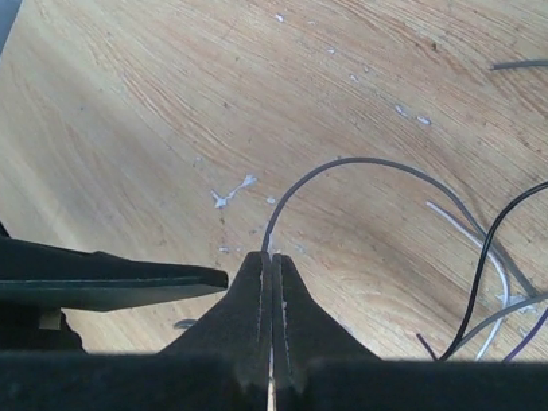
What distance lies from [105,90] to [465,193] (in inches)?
13.23

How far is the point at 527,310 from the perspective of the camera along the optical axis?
24.8 cm

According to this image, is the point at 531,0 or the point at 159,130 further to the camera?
the point at 159,130

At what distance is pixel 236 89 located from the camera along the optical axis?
0.377 meters

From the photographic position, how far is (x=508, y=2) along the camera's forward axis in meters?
0.267

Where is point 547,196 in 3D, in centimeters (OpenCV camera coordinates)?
(13.0, -0.4, 24.8)

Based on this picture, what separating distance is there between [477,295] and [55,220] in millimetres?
391

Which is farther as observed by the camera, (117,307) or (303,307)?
(117,307)

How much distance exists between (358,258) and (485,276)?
2.83 inches

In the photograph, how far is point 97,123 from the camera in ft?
1.565

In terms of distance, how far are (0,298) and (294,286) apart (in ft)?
0.340

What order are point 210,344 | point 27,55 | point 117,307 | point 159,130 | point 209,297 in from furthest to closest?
1. point 27,55
2. point 159,130
3. point 209,297
4. point 117,307
5. point 210,344

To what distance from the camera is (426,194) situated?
28.4 centimetres

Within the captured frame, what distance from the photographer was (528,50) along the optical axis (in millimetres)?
259

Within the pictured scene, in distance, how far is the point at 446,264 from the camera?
10.78 inches

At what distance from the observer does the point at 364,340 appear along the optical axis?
0.298 metres

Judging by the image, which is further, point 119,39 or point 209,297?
point 119,39

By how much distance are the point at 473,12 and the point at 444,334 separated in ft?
0.560

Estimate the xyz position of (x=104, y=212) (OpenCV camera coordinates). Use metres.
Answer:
(-0.145, 0.006, 0.456)

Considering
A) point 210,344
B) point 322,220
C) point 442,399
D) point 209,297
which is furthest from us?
point 209,297

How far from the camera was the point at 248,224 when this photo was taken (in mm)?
358

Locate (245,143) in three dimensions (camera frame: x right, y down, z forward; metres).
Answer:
(-0.019, -0.043, 0.367)

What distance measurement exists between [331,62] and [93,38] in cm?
27.2
